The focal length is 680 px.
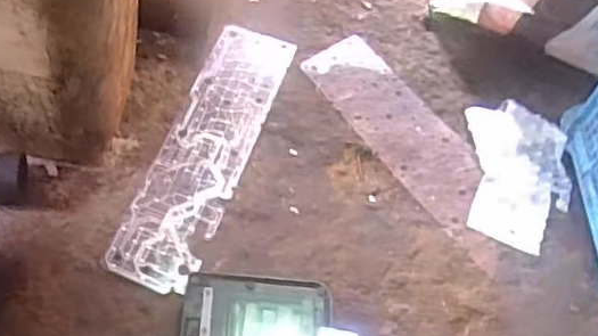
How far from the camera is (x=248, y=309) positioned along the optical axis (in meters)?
0.78

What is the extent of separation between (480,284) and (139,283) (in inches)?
16.29

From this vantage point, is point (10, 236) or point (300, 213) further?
point (300, 213)

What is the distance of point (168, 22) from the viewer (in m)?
0.97

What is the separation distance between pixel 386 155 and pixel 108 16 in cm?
45.4

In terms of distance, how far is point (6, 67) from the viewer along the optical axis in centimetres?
64.7

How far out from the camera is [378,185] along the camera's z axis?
36.60 inches

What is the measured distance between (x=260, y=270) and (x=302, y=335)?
4.02 inches

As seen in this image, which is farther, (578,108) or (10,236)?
(578,108)

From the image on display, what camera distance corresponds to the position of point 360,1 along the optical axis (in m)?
1.06

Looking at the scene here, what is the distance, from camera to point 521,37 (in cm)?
104.3

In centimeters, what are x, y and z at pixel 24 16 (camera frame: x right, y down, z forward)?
(-24.5, -13.5, 57.6)

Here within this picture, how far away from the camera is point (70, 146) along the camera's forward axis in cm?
81.2

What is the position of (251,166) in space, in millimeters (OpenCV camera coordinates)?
(-65, -2, 900)

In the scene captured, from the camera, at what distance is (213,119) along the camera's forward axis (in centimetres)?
92.1

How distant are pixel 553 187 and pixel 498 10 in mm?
256

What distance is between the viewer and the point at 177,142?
89.4 cm

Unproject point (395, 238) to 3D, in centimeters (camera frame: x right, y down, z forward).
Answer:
(11.9, 8.8, 89.7)

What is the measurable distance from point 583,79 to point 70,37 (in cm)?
72.6

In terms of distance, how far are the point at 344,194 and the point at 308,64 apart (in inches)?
8.03
